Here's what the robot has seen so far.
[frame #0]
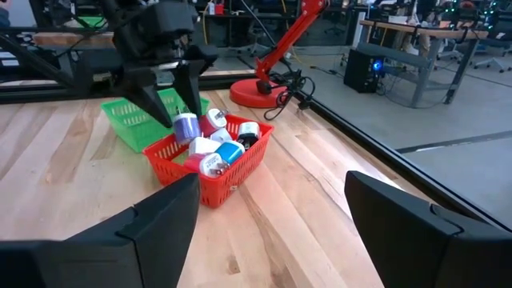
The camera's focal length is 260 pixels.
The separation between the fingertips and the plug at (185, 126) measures 25.2 cm.
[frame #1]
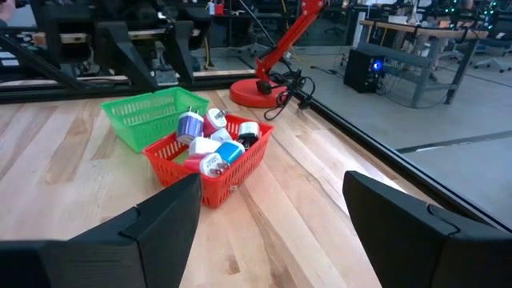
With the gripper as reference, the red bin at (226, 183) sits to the left.
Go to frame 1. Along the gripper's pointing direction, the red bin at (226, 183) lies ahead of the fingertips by 17.1 cm.
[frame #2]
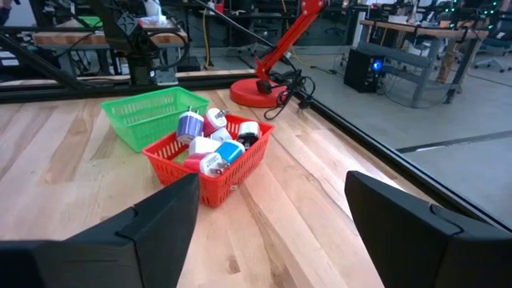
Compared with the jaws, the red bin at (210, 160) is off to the left.
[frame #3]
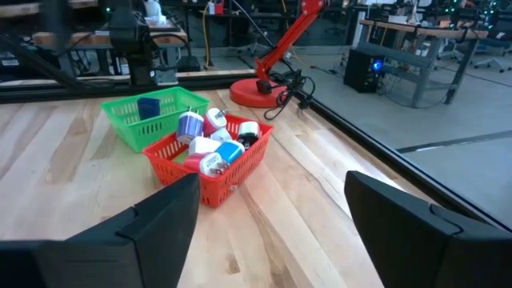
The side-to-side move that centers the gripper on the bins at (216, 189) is 5.4 cm to the left.
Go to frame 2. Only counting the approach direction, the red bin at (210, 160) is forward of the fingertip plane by 16.4 cm.
